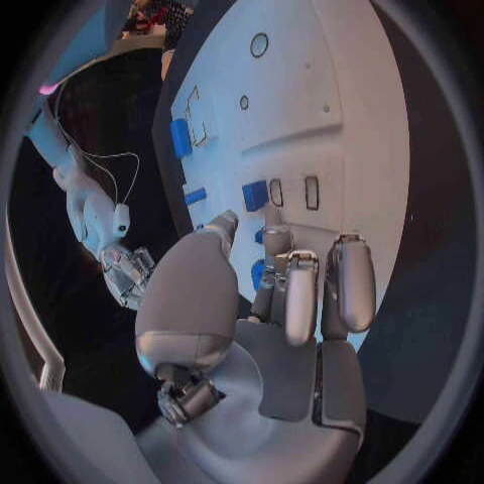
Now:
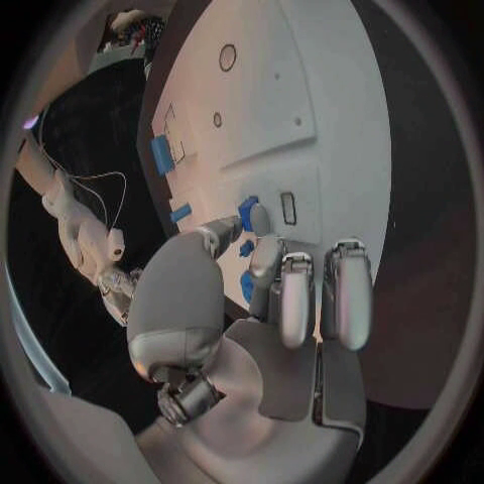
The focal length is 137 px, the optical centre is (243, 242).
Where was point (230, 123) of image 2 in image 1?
[256, 106]
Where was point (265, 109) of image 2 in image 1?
[294, 95]
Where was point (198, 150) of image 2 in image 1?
[220, 133]
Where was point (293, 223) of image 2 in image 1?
[316, 208]
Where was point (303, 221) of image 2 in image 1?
[325, 207]
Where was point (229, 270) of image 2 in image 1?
[242, 262]
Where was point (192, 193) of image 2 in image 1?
[208, 176]
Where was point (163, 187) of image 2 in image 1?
[178, 170]
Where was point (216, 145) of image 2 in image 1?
[240, 127]
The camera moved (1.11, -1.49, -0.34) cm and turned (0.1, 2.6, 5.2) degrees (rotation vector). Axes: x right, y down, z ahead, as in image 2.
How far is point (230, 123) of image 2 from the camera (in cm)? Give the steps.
Match in image 1: (256, 106)
Lens distortion: too large to triangulate
Estimated depth ≈ 10.8 cm
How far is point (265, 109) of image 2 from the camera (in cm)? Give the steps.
Match in image 1: (294, 95)
Lens distortion: too large to triangulate
Estimated depth ≈ 8.3 cm
